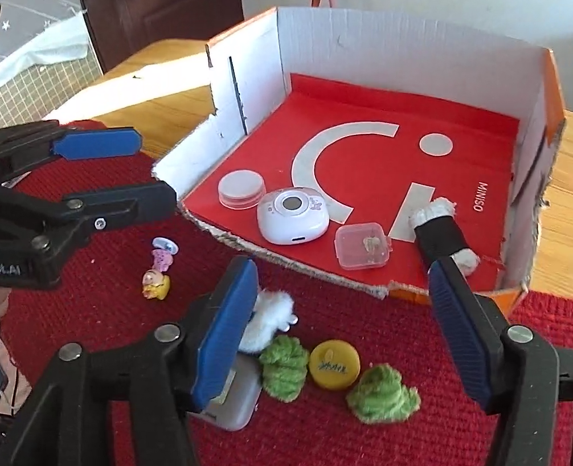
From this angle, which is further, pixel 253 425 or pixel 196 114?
pixel 196 114

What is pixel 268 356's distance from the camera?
189 mm

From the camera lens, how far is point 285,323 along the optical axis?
0.206 m

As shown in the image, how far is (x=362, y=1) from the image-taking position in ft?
2.981

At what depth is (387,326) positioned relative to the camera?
20.8 centimetres

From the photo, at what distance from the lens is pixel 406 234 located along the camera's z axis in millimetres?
231

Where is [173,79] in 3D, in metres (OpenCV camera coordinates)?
(-0.178, -0.222, 0.473)

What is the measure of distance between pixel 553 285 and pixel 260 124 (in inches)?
11.97

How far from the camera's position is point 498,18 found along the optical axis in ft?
2.547

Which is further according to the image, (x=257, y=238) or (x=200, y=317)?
(x=257, y=238)

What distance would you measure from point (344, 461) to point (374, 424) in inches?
1.12

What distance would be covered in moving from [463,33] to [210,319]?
10.84 inches

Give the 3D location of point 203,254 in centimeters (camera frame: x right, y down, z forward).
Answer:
(-6.3, 1.8, 26.1)

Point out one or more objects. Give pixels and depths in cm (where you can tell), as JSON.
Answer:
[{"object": "clear plastic case", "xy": [363, 245]}, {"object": "cut-down cardboard box", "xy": [401, 39], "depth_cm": 25.3}, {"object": "yellow cap", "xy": [335, 363], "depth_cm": 19.1}, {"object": "small doll", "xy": [158, 268], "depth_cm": 25.3}, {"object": "white fluffy star", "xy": [270, 317], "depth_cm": 20.4}, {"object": "white round jar", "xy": [240, 188], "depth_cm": 28.0}]

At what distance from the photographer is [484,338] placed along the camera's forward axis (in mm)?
71

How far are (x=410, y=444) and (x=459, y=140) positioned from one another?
0.252 metres

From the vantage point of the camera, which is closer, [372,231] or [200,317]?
[200,317]

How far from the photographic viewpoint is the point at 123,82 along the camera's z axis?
513mm
